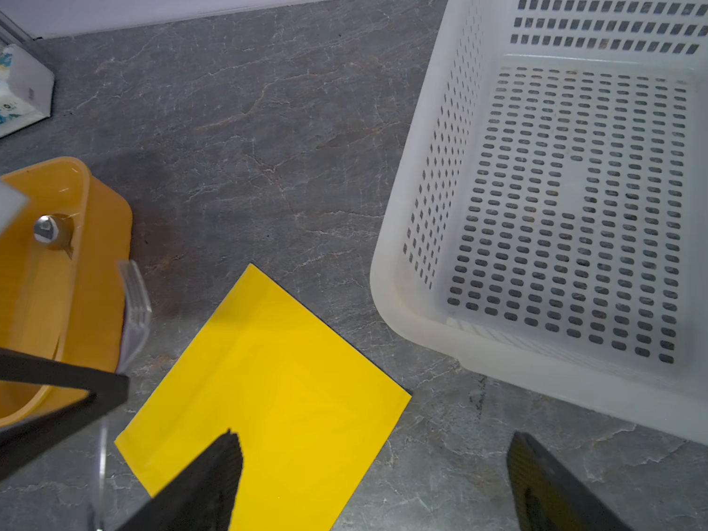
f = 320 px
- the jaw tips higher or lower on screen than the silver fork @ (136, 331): Lower
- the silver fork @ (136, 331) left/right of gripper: Left
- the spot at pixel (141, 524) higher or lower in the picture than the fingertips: Lower
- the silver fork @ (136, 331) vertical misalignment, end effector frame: Down: 4 in
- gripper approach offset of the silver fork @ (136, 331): 8 in
